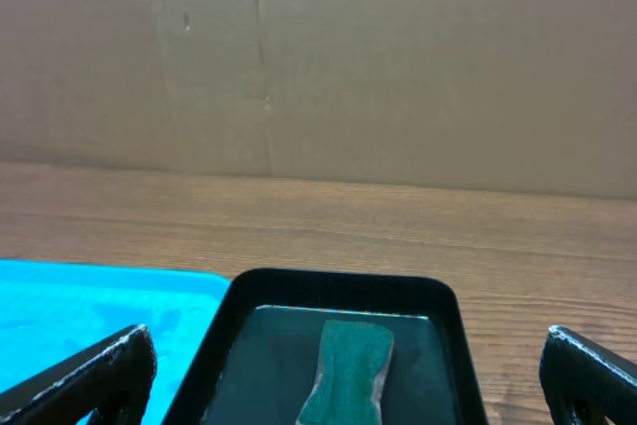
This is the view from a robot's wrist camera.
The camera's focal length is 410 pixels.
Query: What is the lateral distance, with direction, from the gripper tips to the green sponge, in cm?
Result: right 0.4
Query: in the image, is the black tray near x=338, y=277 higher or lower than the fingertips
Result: higher
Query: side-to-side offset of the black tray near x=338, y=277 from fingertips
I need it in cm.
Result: left 0.8
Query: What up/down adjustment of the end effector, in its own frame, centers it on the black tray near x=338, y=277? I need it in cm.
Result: down 13.6
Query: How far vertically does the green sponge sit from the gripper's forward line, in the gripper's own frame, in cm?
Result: down 14.8
